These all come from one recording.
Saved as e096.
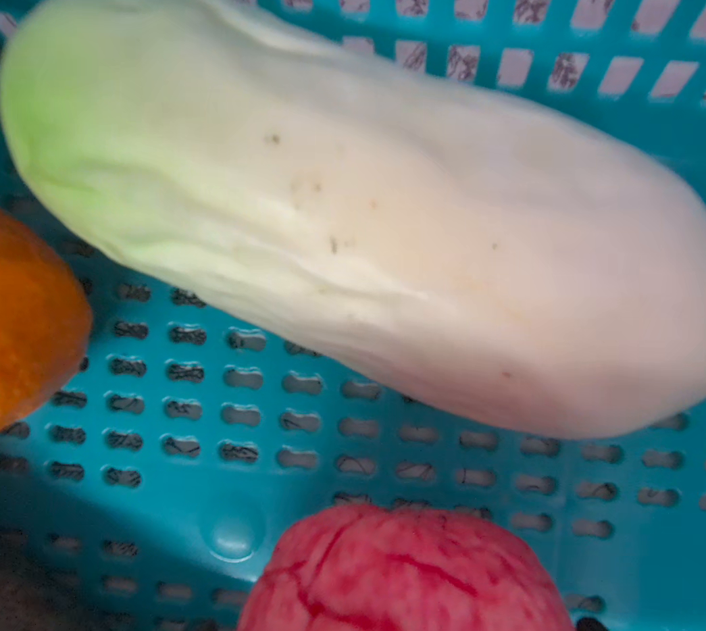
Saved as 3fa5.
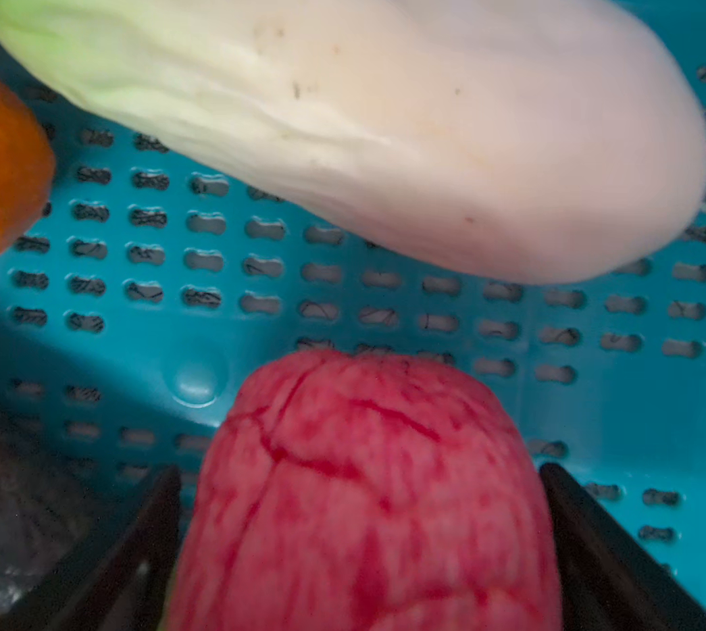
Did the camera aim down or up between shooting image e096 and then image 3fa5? down
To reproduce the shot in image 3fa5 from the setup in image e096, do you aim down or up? down
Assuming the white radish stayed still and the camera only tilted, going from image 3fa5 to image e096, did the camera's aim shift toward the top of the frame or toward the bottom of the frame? toward the top of the frame
